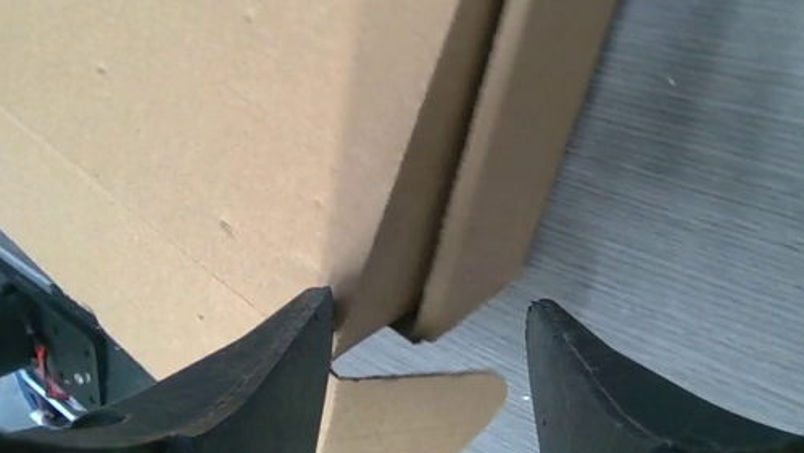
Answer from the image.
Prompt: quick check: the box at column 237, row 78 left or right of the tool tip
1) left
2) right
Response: 1

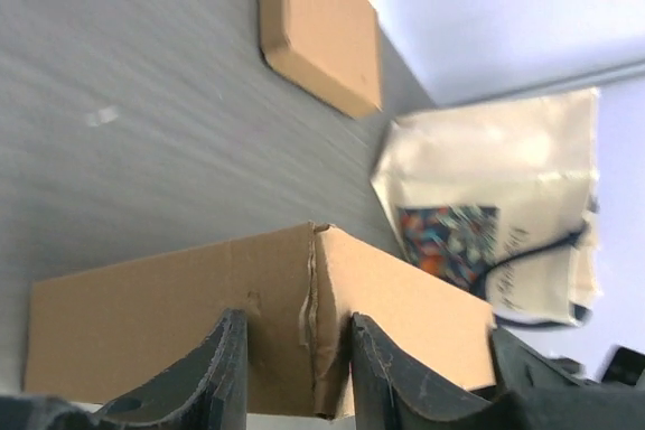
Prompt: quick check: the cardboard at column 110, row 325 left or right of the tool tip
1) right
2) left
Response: 2

